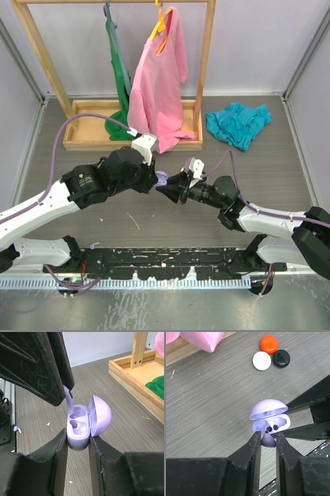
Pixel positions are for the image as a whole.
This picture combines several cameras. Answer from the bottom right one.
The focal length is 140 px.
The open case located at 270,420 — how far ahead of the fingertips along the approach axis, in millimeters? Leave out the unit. 27
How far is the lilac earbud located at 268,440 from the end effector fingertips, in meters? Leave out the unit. 0.008
